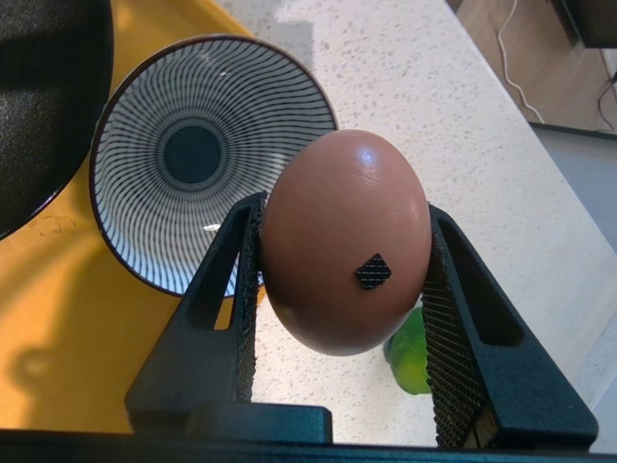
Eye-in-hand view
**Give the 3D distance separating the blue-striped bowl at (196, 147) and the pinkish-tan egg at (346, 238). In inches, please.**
5.7 inches.

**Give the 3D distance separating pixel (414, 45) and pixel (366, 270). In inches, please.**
9.6 inches.

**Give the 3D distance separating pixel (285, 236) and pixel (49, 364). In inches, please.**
7.9 inches.

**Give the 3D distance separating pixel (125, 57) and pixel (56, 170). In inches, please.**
2.4 inches.

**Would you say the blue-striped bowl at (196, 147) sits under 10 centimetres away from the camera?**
No.

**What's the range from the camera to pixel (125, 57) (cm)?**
18.6 centimetres.

